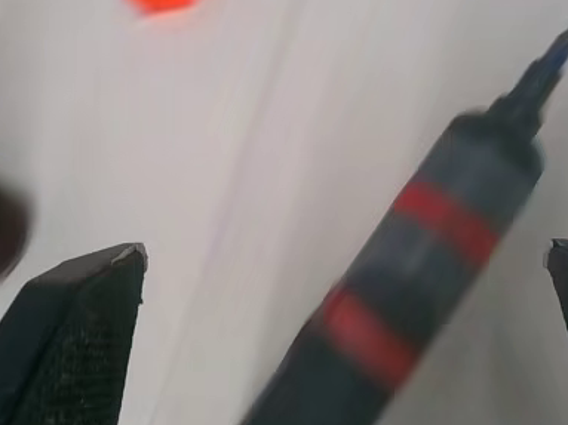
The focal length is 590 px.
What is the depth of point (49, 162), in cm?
30.5
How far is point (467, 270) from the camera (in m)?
0.148
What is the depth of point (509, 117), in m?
0.160
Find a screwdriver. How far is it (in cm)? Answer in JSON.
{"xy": [364, 339], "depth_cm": 14.0}
